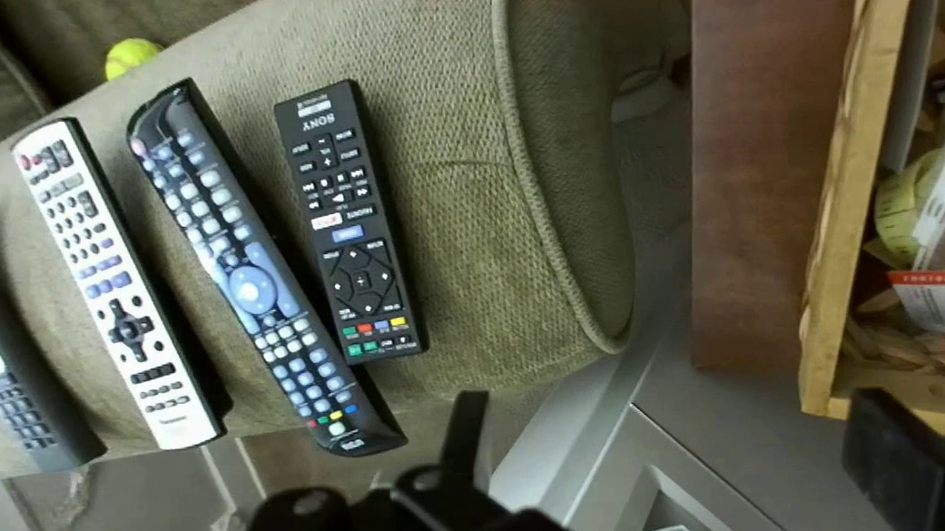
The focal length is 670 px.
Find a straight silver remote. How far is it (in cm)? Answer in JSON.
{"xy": [117, 290], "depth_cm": 37.7}
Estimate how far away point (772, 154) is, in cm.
38.2
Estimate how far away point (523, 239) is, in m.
0.317
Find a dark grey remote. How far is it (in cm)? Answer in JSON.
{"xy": [14, 375], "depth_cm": 43.7}
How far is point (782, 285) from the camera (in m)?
0.404
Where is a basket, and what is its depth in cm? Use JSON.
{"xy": [852, 203], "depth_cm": 27.0}
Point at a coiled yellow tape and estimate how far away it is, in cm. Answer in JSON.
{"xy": [900, 208], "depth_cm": 31.6}
